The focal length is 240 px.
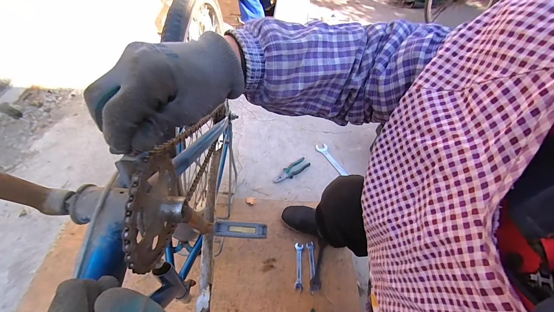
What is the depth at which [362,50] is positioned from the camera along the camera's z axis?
11.37 inches

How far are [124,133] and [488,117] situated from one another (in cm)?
28.1

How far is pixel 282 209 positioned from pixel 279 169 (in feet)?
0.729

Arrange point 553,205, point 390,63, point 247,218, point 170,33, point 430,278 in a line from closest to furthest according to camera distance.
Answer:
point 553,205 → point 430,278 → point 390,63 → point 170,33 → point 247,218

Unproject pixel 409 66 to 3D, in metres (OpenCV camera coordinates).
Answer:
(0.143, -0.097, 0.257)

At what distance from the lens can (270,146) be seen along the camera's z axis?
43.77 inches

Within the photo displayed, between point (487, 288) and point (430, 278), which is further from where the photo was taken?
point (430, 278)

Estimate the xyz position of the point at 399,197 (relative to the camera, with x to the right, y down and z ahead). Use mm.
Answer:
(120, 41, 232)

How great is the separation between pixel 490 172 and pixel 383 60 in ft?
0.563

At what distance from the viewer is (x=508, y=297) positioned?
13.1 cm

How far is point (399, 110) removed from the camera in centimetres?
24.8

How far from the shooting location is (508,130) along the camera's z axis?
159mm

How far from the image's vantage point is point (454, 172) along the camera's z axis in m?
0.181

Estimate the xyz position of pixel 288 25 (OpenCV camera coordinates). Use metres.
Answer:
(0.012, -0.142, 0.259)

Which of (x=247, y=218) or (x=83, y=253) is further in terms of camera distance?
(x=247, y=218)

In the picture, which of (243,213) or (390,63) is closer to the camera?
(390,63)

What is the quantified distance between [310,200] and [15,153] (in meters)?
1.234

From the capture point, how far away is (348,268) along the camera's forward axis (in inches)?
31.82

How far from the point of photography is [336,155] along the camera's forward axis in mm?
1126

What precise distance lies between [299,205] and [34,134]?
1.193 m

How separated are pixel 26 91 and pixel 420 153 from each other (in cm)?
166.9

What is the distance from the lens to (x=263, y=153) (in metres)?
1.093

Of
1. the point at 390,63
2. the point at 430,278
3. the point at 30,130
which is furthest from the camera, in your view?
the point at 30,130
